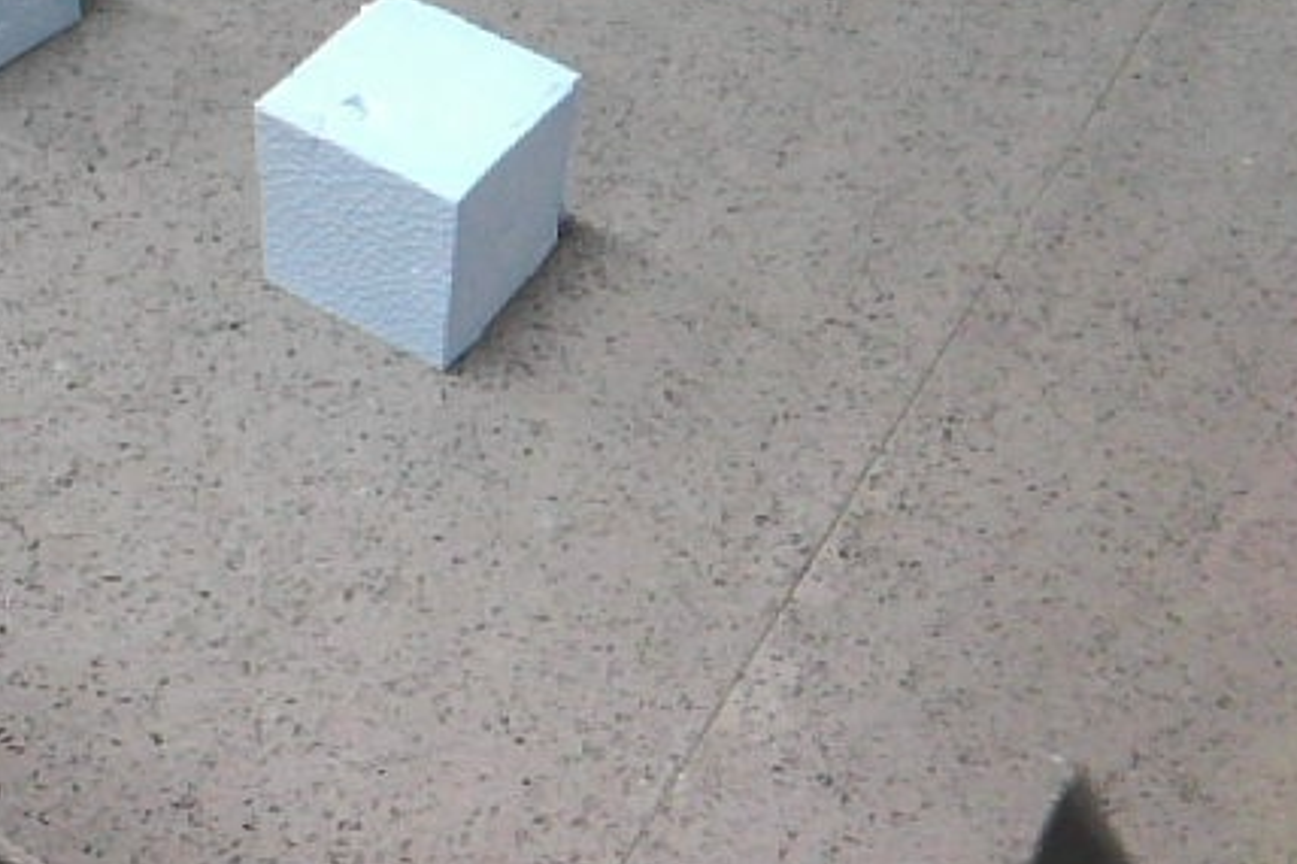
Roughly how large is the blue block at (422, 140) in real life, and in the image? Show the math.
True span ~ 8.1 cm
Opposite edges: (337, 311), (478, 29)
Span in pixels = sqrt((478 - 337)**2 + (311 - 29)**2) = 315 px
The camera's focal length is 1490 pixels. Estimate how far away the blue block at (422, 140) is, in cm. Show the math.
Depth = focal length * true span / span in pixels = 1490 * 8.1 / 315 = 38.3 cm
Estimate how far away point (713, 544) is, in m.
0.379
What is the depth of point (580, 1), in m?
0.504
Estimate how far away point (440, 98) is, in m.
0.375
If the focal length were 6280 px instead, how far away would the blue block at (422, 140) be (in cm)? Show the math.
Depth = focal length * true span / span in pixels = 6280 * 8.1 / 315 = 161.5 cm
